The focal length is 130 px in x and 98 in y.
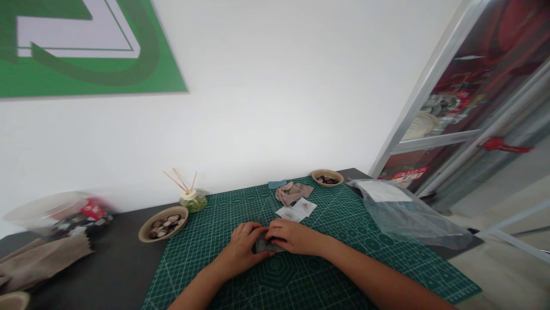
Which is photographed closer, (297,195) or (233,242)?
(233,242)

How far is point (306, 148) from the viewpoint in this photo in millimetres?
1349

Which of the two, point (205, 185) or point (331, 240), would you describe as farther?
point (205, 185)

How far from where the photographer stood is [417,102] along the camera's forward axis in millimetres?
468

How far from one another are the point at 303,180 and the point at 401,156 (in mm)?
1317

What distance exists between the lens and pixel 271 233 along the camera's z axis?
306mm

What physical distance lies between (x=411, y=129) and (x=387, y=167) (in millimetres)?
1092

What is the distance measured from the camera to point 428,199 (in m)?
1.24

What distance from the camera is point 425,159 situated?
1.13m

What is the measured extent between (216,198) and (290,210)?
0.882 ft

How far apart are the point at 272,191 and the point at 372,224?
312 mm

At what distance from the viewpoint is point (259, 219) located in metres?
0.40

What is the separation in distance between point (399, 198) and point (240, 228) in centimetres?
47.9

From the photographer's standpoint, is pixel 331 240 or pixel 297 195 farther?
pixel 297 195

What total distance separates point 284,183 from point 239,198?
18.7 centimetres

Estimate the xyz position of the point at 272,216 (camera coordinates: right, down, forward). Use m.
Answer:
(-0.001, 0.243, 0.403)

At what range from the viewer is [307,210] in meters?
0.41

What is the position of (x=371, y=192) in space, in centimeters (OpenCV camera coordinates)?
(32.3, 15.8, 43.5)

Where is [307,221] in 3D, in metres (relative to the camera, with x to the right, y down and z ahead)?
(0.100, 0.250, 0.381)

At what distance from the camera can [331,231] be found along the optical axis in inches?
13.89

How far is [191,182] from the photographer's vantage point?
41.9cm
